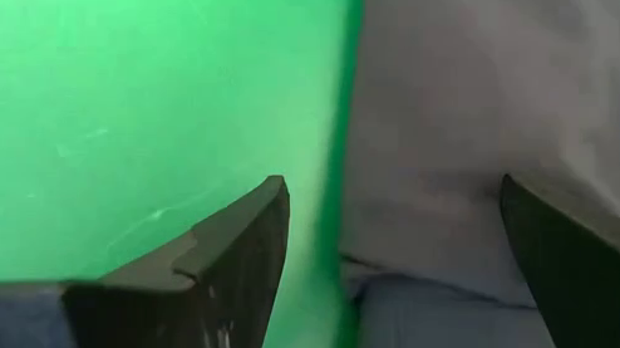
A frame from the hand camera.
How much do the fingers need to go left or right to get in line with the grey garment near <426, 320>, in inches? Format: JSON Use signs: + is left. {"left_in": -0.3}
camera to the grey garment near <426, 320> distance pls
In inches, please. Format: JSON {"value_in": 4.4}
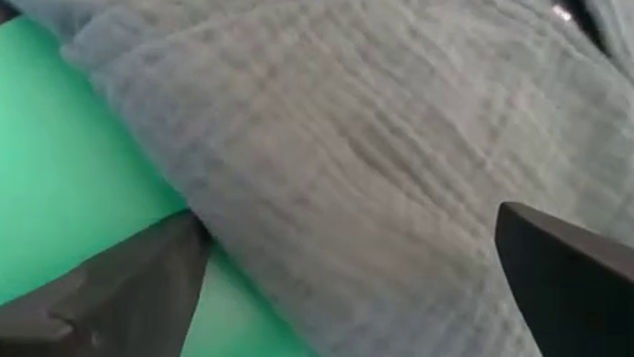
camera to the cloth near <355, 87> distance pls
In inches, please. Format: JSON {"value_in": 4.6}
